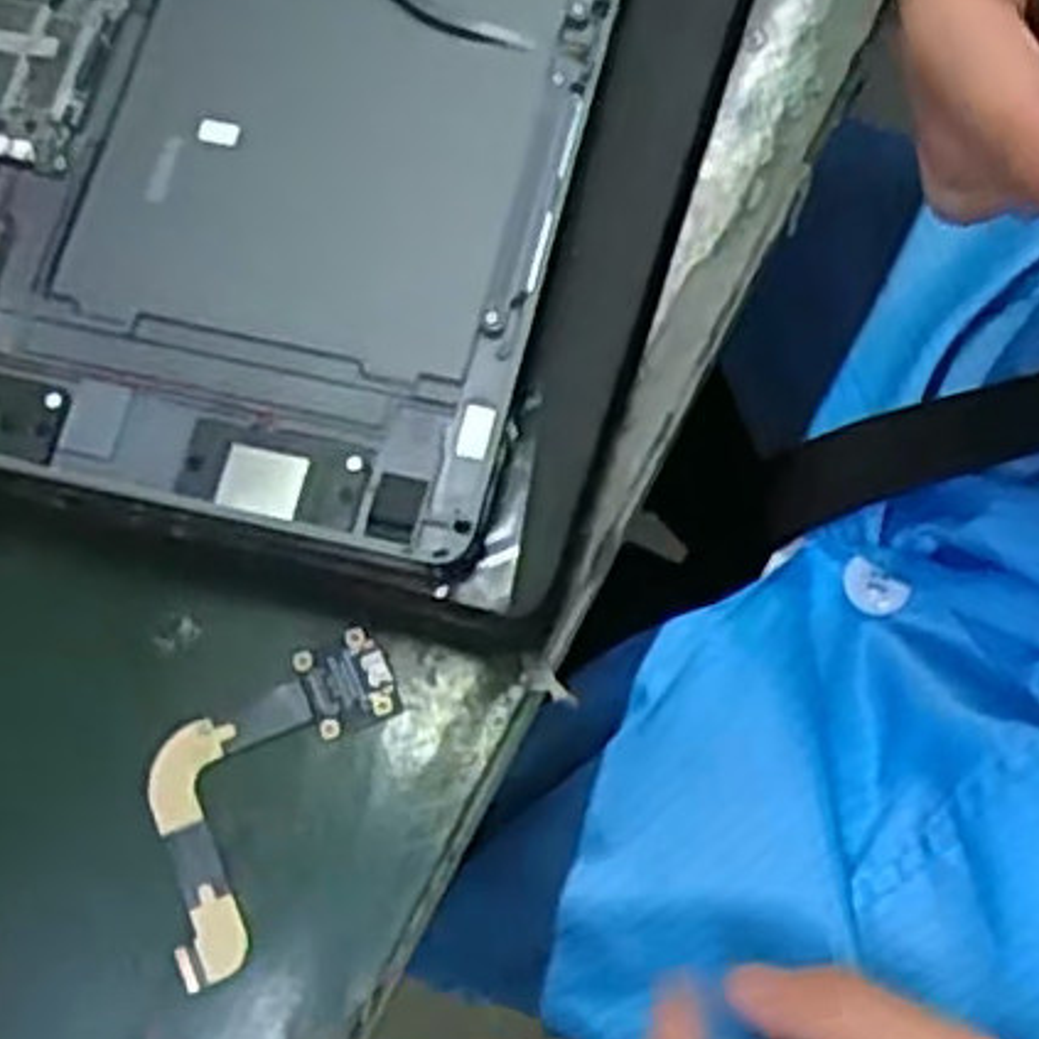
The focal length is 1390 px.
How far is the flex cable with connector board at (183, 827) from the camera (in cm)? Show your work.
Opposite edges: (379, 641), (176, 972)
Real size ≈ 8.3 cm
Apparent size = √((379 - 176)² + (972 - 641)²) = 388 px
Distance = focal length × real size / apparent size = 1390 × 8.3 / 388 = 29.7 cm
